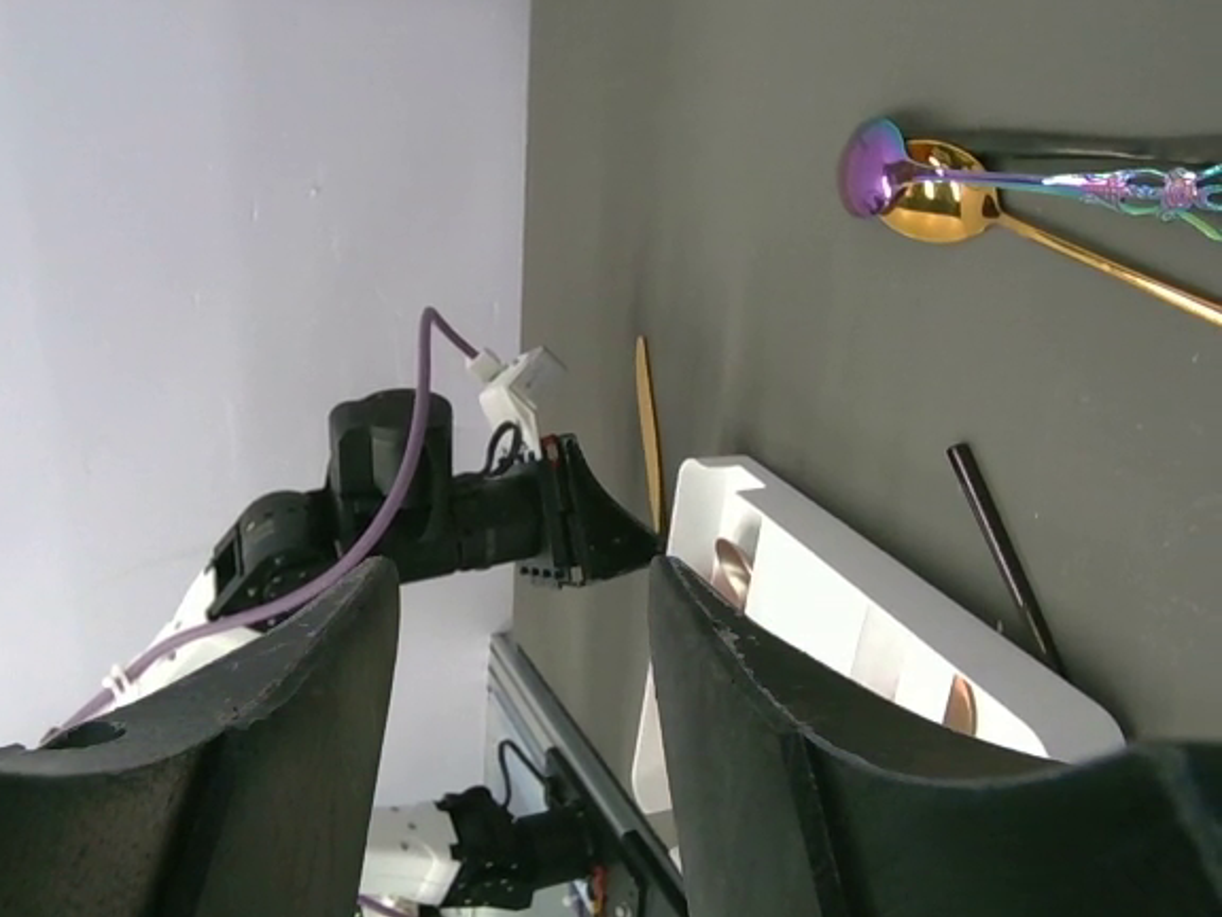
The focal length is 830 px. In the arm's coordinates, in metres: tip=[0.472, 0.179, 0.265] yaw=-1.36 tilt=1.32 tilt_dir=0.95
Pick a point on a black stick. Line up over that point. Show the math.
Black stick: pixel (1040, 646)
Going straight down, the gripper lands: right of the image
Offset right in the image ≈ -0.081 m
Offset up in the image ≈ -0.063 m
Image right, in the arm's axes = (cos(yaw), sin(yaw)) = (cos(-1.36), sin(-1.36)) = (0.209, -0.978)
Image up, in the arm's axes = (-sin(yaw), cos(yaw)) = (0.978, 0.209)
Move = offset right × image right + offset up × image up = -0.081 × (0.209, -0.978) + (-0.063) × (0.978, 0.209) = (-0.079, 0.066) m
Target = tip + move = (0.472, 0.179) + (-0.079, 0.066) = (0.393, 0.245) m
Length of the move = √((-0.079)² + 0.066²) = 0.103 m
Already lined up (within 0.02 m)? 0.103 ≥ 0.02, so no
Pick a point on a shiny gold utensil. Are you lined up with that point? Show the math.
Shiny gold utensil: pixel (936, 211)
Going straight down, the gripper lands: right of the image
Offset right in the image ≈ -0.125 m
Offset up in the image ≈ 0.109 m
Image right, in the arm's axes = (cos(yaw), sin(yaw)) = (cos(-1.36), sin(-1.36)) = (0.209, -0.978)
Image up, in the arm's axes = (-sin(yaw), cos(yaw)) = (0.978, 0.209)
Move = offset right × image right + offset up × image up = -0.125 × (0.209, -0.978) + 0.109 × (0.978, 0.209) = (0.080, 0.145) m
Target = tip + move = (0.472, 0.179) + (0.080, 0.145) = (0.552, 0.324) m
Length of the move = √(0.080² + 0.145²) = 0.166 m
Lined up (within 0.02 m)? 0.166 ≥ 0.02, so no
